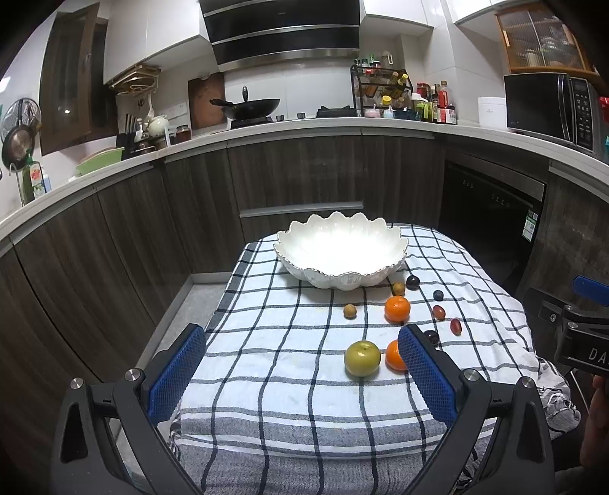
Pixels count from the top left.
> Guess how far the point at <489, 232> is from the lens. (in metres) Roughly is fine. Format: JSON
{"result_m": 0.63}
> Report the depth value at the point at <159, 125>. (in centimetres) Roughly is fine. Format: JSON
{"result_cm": 115}
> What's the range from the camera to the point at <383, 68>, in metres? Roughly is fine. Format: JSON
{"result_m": 0.94}
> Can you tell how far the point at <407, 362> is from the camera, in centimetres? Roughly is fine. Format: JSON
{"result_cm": 9}
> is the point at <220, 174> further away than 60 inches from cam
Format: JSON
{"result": false}
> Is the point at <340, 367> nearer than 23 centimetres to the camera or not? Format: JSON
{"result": false}
